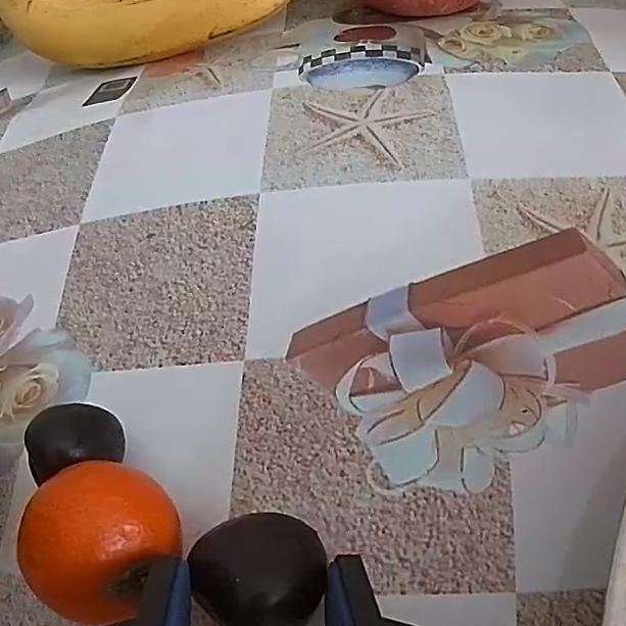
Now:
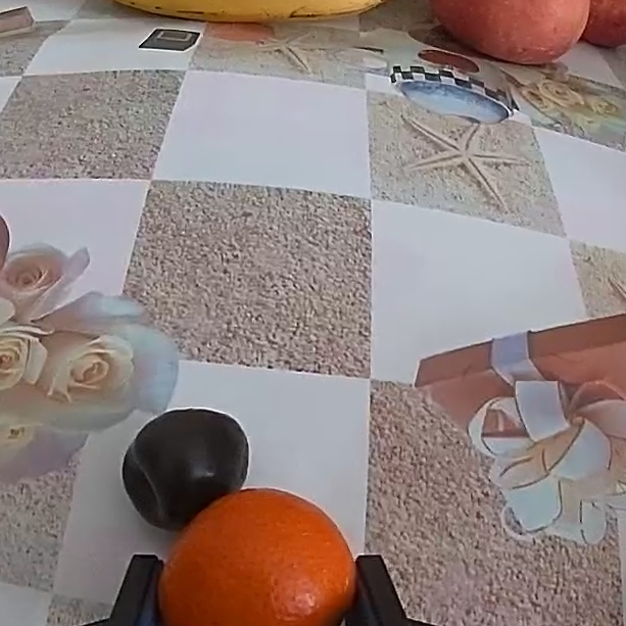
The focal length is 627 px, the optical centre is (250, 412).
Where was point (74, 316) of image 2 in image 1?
[20, 351]
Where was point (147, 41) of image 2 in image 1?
[91, 97]
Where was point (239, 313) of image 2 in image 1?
[140, 322]
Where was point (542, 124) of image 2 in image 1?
[457, 69]
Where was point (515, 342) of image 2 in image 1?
[393, 297]
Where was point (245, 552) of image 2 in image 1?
[58, 517]
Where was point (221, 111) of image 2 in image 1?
[141, 147]
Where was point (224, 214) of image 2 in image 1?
[132, 240]
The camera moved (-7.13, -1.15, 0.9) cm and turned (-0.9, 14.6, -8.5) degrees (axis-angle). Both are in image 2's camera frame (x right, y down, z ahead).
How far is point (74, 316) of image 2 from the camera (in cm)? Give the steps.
In image 1: (20, 351)
Lens distortion: too large to triangulate
Depth by eye ≈ 16.1 cm
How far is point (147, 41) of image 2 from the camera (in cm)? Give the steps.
In image 1: (91, 97)
Lens distortion: too large to triangulate
Depth by eye ≈ 22.4 cm
